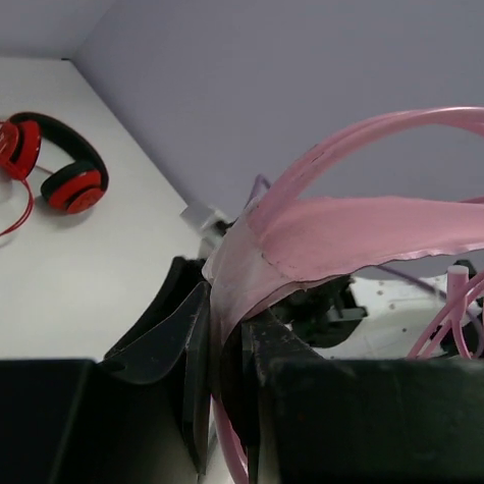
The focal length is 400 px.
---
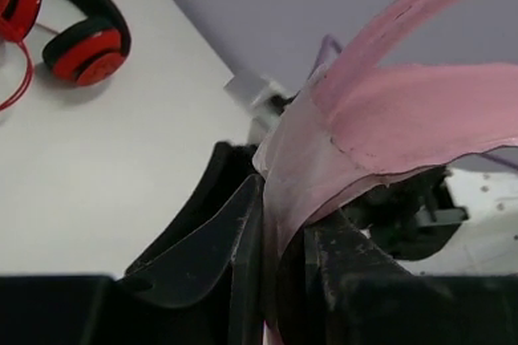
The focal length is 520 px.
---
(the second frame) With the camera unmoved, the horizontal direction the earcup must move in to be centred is right.
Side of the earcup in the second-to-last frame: left.
